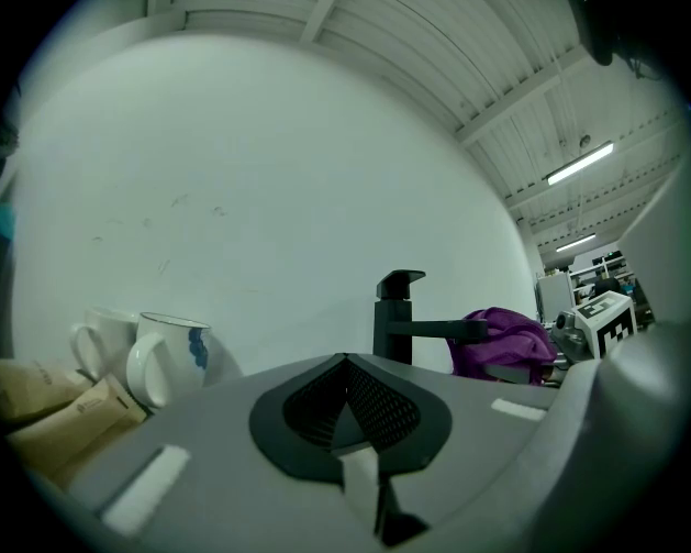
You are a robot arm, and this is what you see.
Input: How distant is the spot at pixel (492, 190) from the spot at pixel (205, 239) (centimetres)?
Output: 209.9
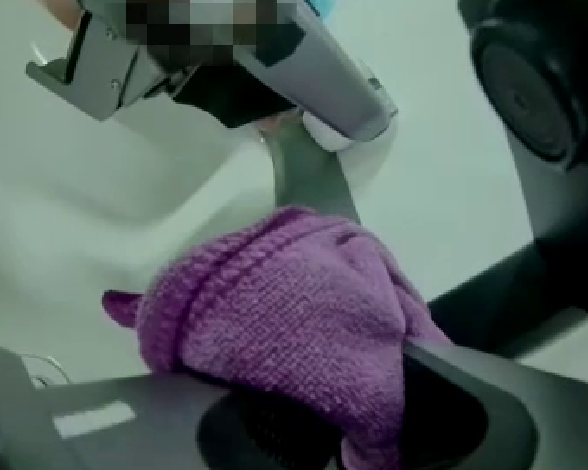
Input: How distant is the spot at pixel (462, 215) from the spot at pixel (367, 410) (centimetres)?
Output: 16.8
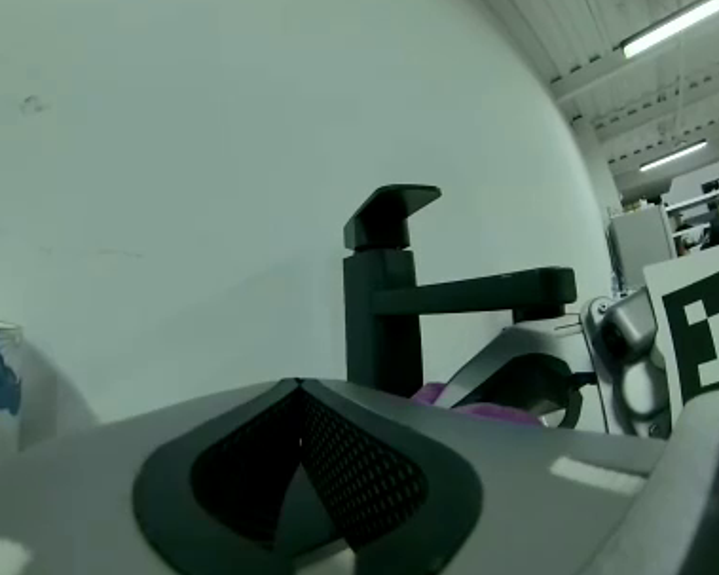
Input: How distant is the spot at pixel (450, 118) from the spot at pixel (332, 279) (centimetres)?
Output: 40.8
